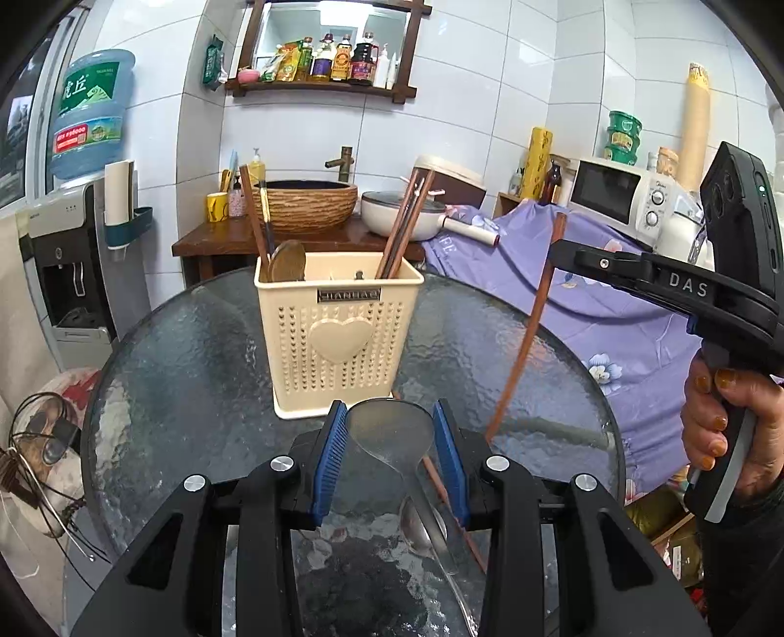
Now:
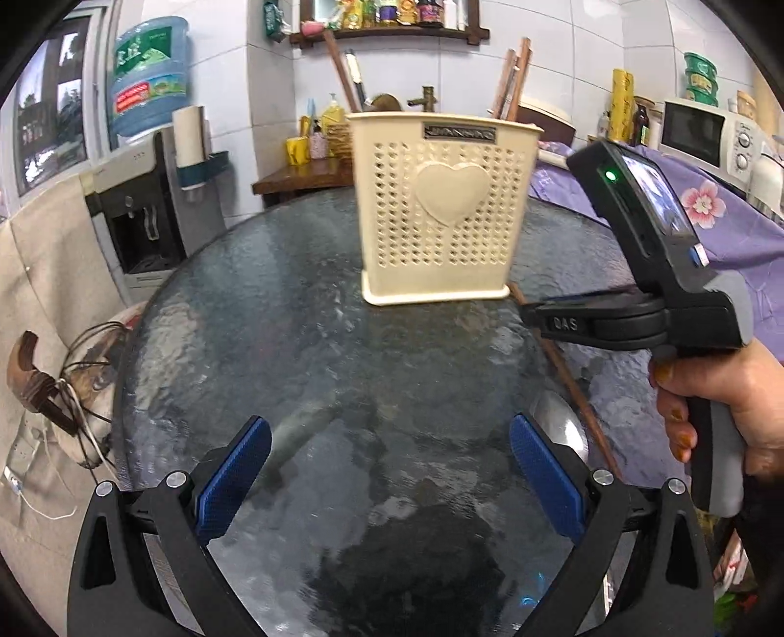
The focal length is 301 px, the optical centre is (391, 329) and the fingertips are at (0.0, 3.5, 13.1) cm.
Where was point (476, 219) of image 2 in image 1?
[362, 355]
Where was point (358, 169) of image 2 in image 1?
[265, 327]
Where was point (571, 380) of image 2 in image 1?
[438, 483]
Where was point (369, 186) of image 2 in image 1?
[275, 340]
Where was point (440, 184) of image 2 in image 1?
[331, 336]
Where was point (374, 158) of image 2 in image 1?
[278, 319]
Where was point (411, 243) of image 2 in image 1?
[310, 376]
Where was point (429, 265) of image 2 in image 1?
[325, 390]
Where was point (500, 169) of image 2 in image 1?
[382, 319]
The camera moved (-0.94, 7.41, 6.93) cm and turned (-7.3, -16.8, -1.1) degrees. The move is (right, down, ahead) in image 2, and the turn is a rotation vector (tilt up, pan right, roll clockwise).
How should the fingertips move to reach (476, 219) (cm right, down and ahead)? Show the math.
Same point in image 1: (362, 355)
Lens distortion: too large to triangulate
Estimated depth ≈ 21.8 cm
Right of the camera ≈ 6.6 cm
Down from the camera ≈ -8.6 cm
Offset = (right, down, depth) - fingertips = (6.6, -8.6, 21.8) - (0.0, 3.5, 13.1) = (6.6, -12.1, 8.7) cm
Between the fingers? no
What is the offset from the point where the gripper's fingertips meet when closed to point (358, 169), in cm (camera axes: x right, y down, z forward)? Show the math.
Same point in image 1: (265, 327)
Lens distortion: too large to triangulate
Estimated depth ≈ 18.5 cm
Right of the camera ≈ -2.3 cm
Down from the camera ≈ -11.0 cm
Offset = (right, down, depth) - fingertips = (-2.3, -11.0, 18.5) - (0.0, 3.5, 13.1) = (-2.3, -14.5, 5.4) cm
Between the fingers? no
